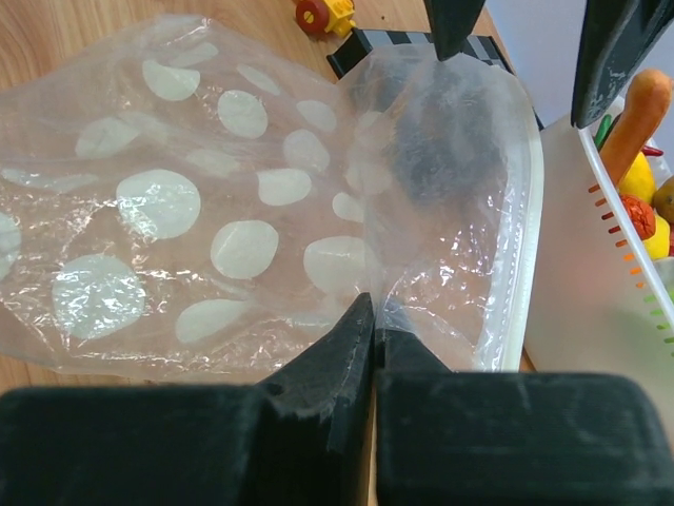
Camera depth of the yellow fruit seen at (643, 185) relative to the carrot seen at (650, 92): farther.
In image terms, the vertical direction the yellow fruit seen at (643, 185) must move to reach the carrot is up.
